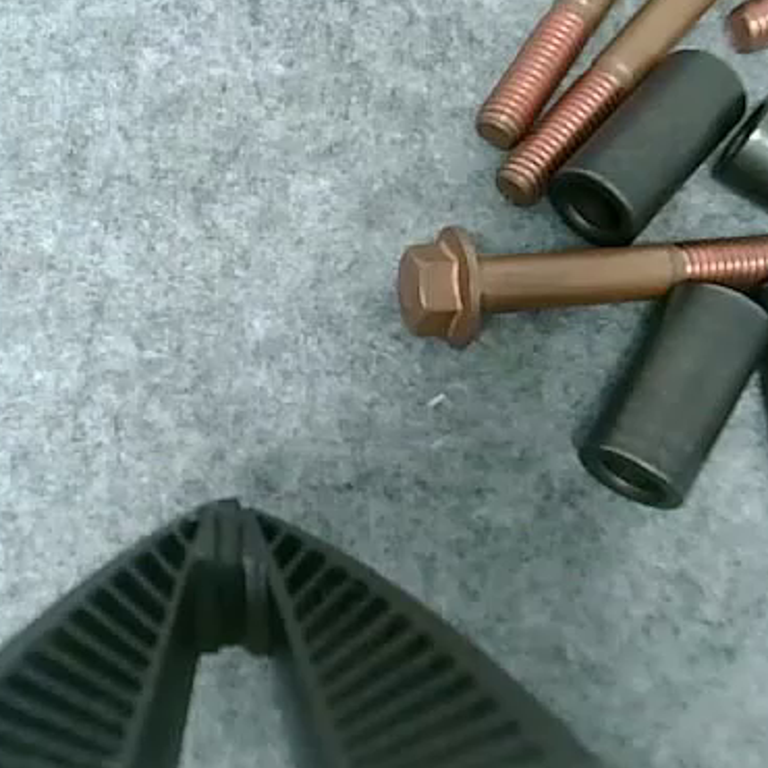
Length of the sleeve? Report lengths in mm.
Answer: approx. 37 mm
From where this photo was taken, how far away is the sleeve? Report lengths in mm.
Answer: approx. 147 mm
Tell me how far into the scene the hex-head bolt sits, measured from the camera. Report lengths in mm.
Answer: approx. 158 mm
